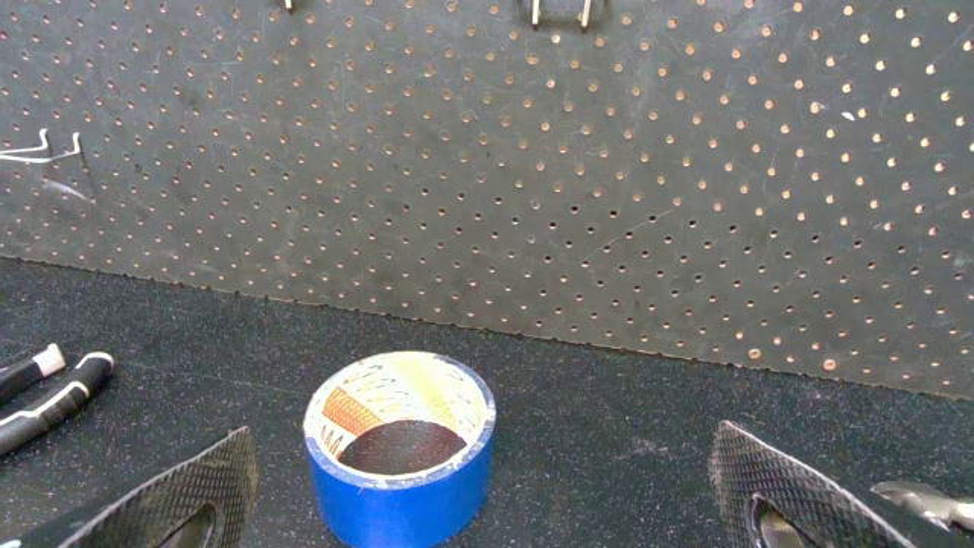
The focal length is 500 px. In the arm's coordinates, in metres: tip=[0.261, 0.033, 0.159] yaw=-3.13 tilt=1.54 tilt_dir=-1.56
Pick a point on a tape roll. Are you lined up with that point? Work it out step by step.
Tape roll: pixel (401, 416)
Where the gripper would land, going straight down: below the image
Error right in the image: about -0.042 m
Error up in the image: about 0.139 m
Image right, in the arm's axes = (cos(yaw), sin(yaw)) = (cos(-3.13), sin(-3.13)) = (-1.000, -0.012)
Image up, in the arm's axes = (-sin(yaw), cos(yaw)) = (0.012, -1.000)
Move = error right * image right + error up * image up = -0.042 * (-1.000, -0.012) + 0.139 * (0.012, -1.000) = (0.044, -0.138) m
New position = tip + move = (0.261, 0.033) + (0.044, -0.138) = (0.305, -0.105) m
Distance to move = sqrt(0.044^2 + (-0.138)^2) = 0.145 m
Lined up (within 0.02 m)? 0.145 >= 0.02, so no
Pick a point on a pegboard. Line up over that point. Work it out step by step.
Pegboard: pixel (664, 181)
Where the gripper would land, going straight down: below the image
Error right in the image: about 0.107 m
Error up in the image: about 0.226 m
Image right, in the arm's axes = (cos(yaw), sin(yaw)) = (cos(-3.13), sin(-3.13)) = (-1.000, -0.012)
Image up, in the arm's axes = (-sin(yaw), cos(yaw)) = (0.012, -1.000)
Move = error right * image right + error up * image up = 0.107 * (-1.000, -0.012) + 0.226 * (0.012, -1.000) = (-0.104, -0.227) m
New position = tip + move = (0.261, 0.033) + (-0.104, -0.227) = (0.157, -0.194) m
Distance to move = sqrt((-0.104)^2 + (-0.227)^2) = 0.250 m
Lined up before the move (within 0.02 m)? 0.250 >= 0.02, so no
